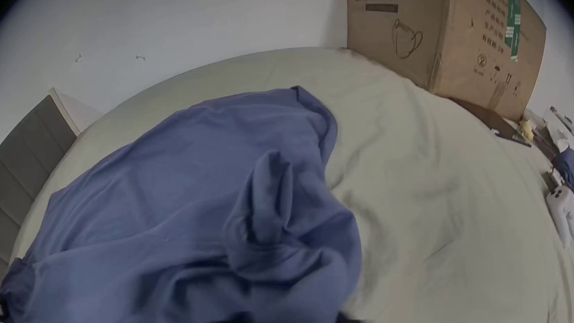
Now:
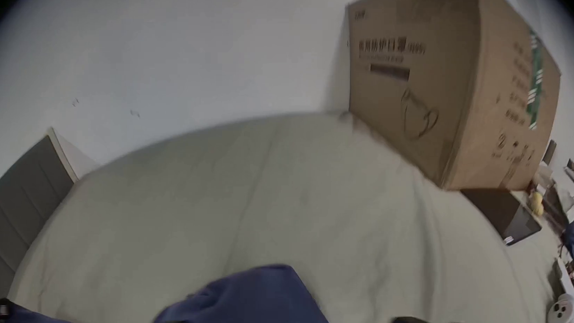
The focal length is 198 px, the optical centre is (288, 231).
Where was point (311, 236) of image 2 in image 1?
[319, 96]
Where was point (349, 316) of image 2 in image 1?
[358, 130]
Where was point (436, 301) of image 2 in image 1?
[432, 136]
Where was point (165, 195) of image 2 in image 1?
[182, 98]
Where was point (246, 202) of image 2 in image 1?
[260, 86]
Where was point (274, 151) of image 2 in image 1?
[281, 65]
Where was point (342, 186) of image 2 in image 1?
[342, 78]
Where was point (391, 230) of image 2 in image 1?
[386, 98]
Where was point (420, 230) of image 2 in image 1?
[411, 103]
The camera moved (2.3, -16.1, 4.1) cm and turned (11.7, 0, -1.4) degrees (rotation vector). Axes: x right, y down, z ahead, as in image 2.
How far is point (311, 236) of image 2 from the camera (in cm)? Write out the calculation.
In image 1: (319, 96)
Lens distortion: too large to triangulate
Depth ≈ 26.4 cm
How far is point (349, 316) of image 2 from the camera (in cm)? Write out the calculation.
In image 1: (358, 130)
Lens distortion: too large to triangulate
Depth ≈ 18.6 cm
